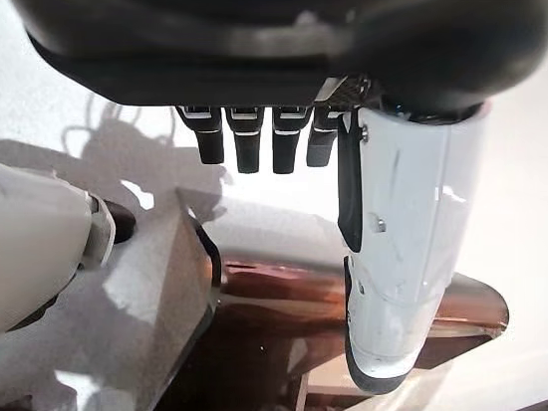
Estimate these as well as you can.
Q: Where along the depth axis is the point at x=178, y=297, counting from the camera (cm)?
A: 52.1 cm
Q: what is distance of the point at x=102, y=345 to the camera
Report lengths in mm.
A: 474 mm
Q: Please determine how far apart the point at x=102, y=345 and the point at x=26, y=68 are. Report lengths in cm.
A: 41.3 cm
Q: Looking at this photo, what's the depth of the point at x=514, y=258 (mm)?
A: 822 mm
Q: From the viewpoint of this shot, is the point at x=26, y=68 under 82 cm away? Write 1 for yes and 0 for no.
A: 1
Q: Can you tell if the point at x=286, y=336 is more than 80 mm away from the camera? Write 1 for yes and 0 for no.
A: 1
